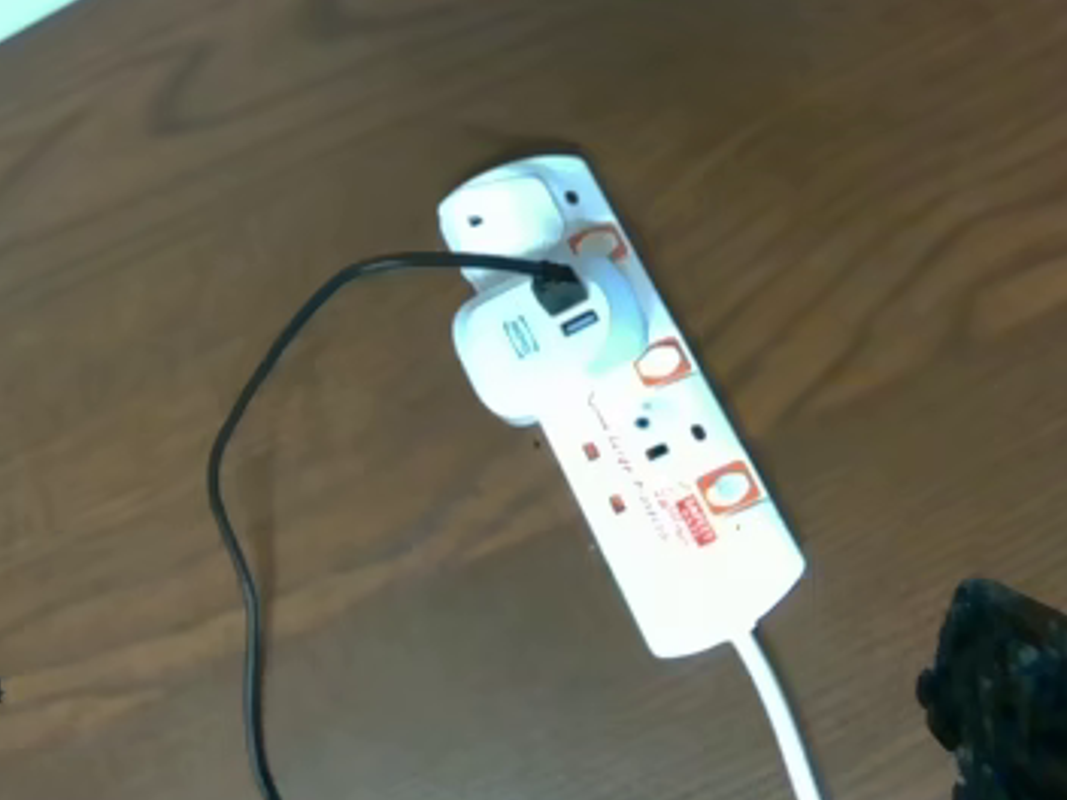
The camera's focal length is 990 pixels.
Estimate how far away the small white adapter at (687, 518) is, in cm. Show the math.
Real size ≈ 6.5 cm
Edge pixels: (608, 562), (759, 479)
Size in the image = sqrt((759 - 608)^2 + (562 - 479)^2) = 172 px
Depth = focal length * real size / size in the image = 990 * 6.5 / 172 = 37.4 cm
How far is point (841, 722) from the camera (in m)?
0.364
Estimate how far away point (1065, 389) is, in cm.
37.4
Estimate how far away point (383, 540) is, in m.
0.421
